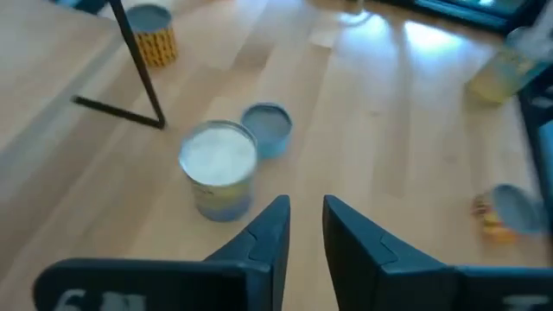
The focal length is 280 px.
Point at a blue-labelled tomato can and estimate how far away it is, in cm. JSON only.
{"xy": [265, 117], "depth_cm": 35.6}
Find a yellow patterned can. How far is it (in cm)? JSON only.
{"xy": [149, 16], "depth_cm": 38.5}
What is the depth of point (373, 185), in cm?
35.9
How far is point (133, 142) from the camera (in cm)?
34.7
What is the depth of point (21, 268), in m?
0.27
